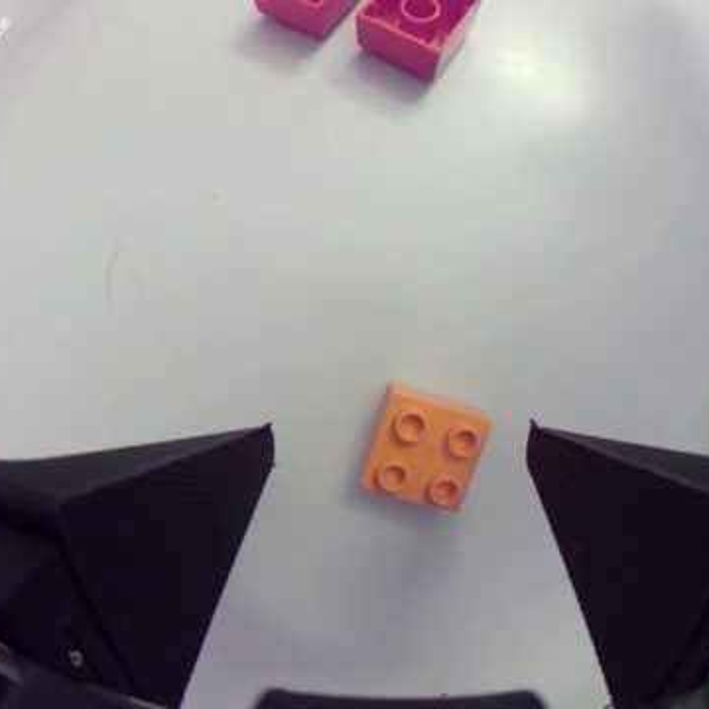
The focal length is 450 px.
the orange brick at x=428, y=448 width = 3.2cm
